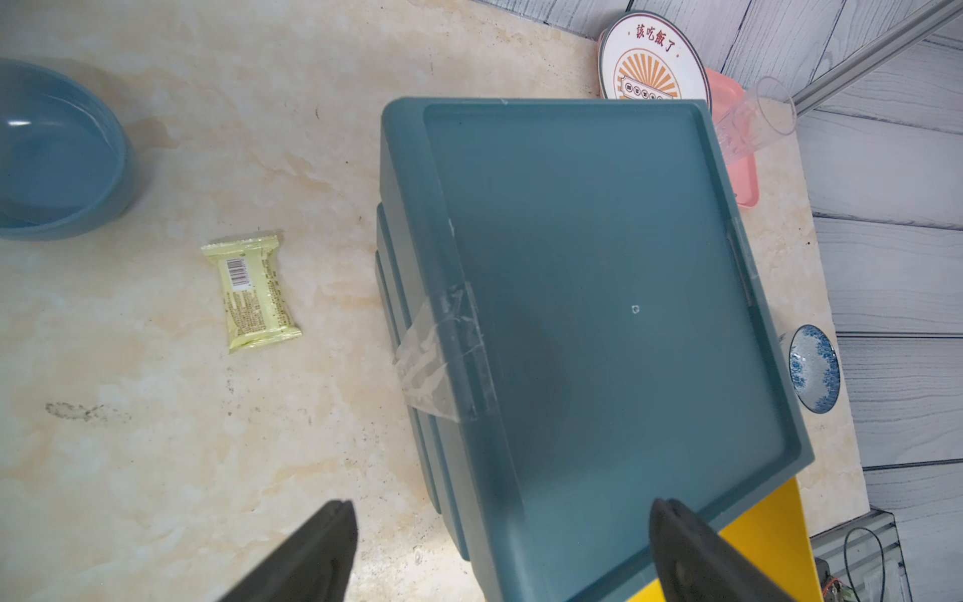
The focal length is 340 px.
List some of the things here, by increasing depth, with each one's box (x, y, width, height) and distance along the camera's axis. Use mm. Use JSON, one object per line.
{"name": "teal plastic storage box", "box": [376, 98, 437, 504], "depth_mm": 147}
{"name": "yellow snack packet", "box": [202, 235, 100, 118], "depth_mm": 283}
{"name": "white round plate", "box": [599, 12, 112, 98], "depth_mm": 483}
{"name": "blue and white bowl", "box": [780, 325, 61, 89], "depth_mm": 504}
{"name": "pink plastic tray", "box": [706, 69, 54, 139], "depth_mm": 568}

